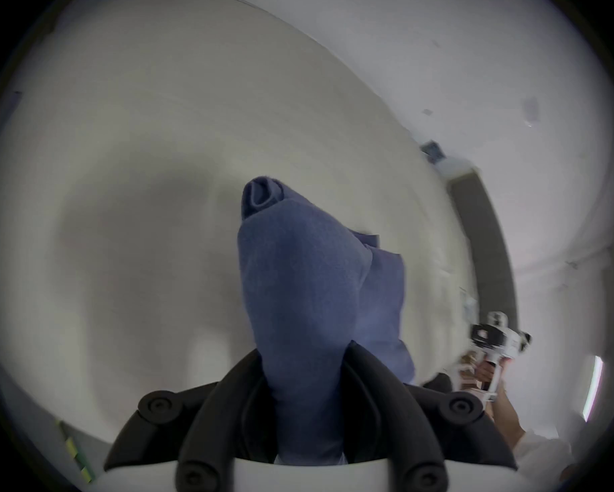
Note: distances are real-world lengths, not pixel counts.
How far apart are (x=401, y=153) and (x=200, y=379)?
1.754 feet

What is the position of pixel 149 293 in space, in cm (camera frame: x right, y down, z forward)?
(-9.3, 2.8, 8.5)

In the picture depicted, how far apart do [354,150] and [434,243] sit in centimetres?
32.5

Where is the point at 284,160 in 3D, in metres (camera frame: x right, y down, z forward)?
(-0.021, -0.079, 0.164)

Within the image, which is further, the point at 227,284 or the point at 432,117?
the point at 432,117

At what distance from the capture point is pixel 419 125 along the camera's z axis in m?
0.834

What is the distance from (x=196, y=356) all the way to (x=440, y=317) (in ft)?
1.639

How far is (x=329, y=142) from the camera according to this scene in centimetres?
21.4

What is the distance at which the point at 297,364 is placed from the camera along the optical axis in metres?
0.064

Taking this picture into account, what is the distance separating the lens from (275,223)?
72 millimetres

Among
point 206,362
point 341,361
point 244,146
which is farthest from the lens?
point 244,146

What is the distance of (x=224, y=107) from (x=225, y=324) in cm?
17.8

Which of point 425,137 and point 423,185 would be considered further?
point 425,137

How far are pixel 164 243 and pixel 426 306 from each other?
40.5cm

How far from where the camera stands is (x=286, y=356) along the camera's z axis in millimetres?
64

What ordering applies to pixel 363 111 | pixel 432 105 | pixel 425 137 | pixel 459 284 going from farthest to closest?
pixel 425 137
pixel 432 105
pixel 459 284
pixel 363 111

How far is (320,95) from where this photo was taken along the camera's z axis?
232mm

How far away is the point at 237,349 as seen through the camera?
0.364ft

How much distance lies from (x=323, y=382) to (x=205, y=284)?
89 millimetres

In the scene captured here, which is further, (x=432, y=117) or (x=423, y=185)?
(x=432, y=117)

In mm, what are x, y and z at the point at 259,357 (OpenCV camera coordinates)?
(-21, 49, 73)

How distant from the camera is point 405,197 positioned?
0.332 meters

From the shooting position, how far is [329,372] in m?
0.065
